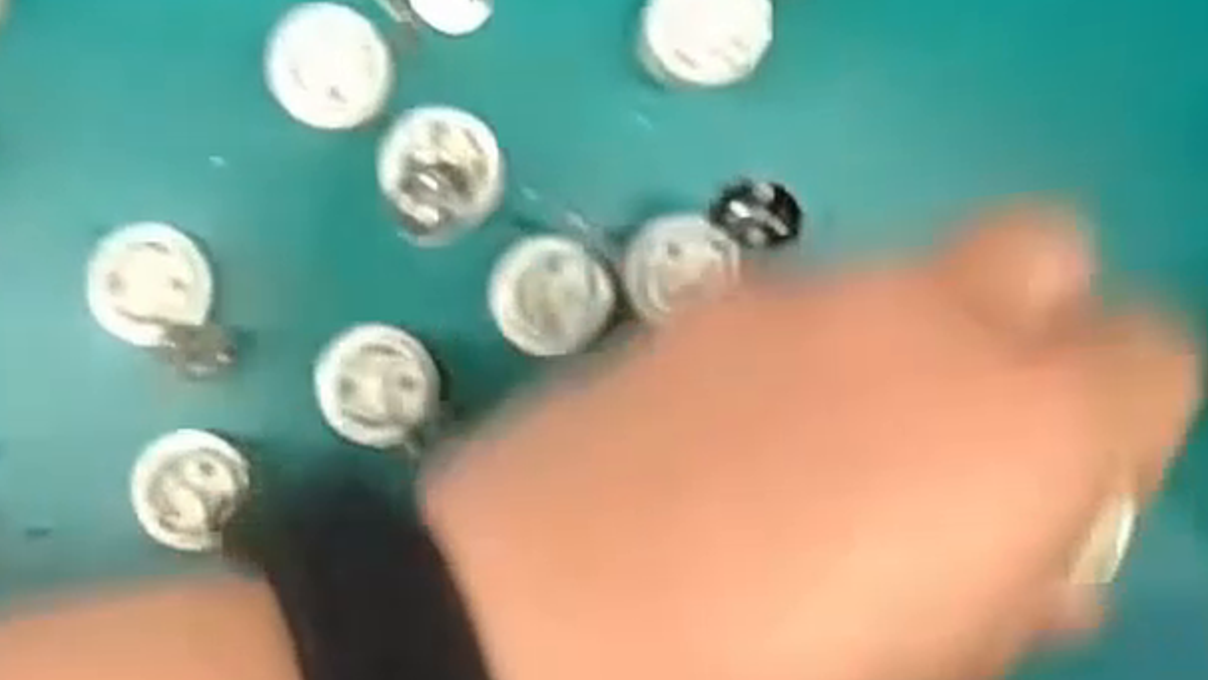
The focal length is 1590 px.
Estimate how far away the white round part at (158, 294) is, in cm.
28.7
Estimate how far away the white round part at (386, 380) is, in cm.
28.6
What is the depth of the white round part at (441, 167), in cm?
28.3
